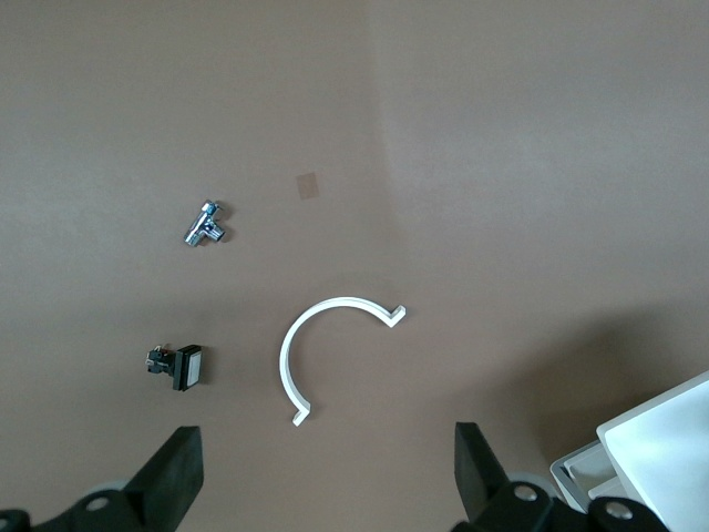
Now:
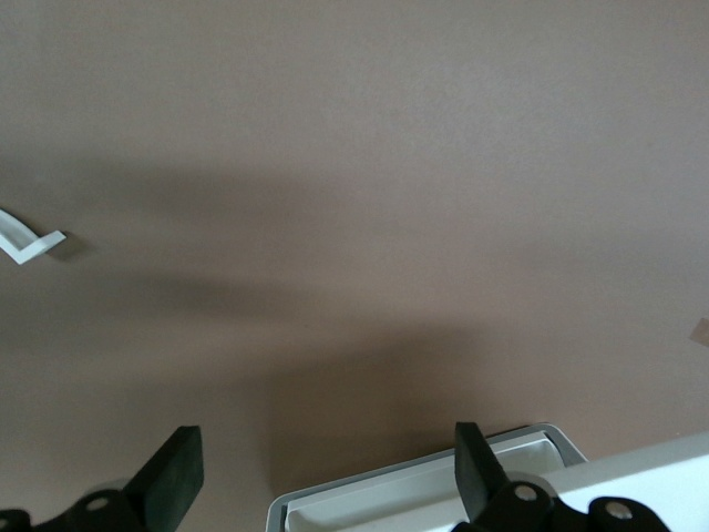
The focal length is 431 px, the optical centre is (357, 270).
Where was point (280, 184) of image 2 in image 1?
[518, 248]
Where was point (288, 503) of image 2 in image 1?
[564, 464]
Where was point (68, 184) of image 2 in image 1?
[401, 277]
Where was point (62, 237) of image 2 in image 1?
[404, 310]
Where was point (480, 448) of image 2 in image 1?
on the gripper
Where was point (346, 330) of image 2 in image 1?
[575, 331]
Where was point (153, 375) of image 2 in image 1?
[460, 386]
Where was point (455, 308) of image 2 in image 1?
[643, 300]
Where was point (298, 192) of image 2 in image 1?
[529, 250]
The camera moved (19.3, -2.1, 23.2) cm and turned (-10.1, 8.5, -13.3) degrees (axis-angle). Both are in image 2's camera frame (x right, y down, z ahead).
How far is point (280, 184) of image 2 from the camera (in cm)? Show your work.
In image 1: (518, 248)
Lens distortion: small
Without the rotation = (518, 248) rotated by (10.1, -8.5, 13.3) degrees = (460, 203)
Shift in x = 460 - 280 = 180 px
Pixels from centre = 460 - 357 = 103 px
Depth = (focal length * move right - pixels from centre * move ahead) / shift = (431 * 19.3 - 103 * 23.2) / 180 = (8318.3 - 2389.6) / 180 = 5928.7 / 180 = 32.9 cm
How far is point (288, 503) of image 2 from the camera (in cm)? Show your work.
In image 1: (564, 464)
Lens distortion: small
Without the rotation = (564, 464) rotated by (10.1, -8.5, 13.3) degrees = (445, 402)
Shift in x = 445 - 288 = 157 px
Pixels from centre = 445 - 357 = 88 px
Depth = (focal length * move right - pixels from centre * move ahead) / shift = (431 * 19.3 - 88 * 23.2) / 157 = (8318.3 - 2041.6) / 157 = 6276.7 / 157 = 40.0 cm
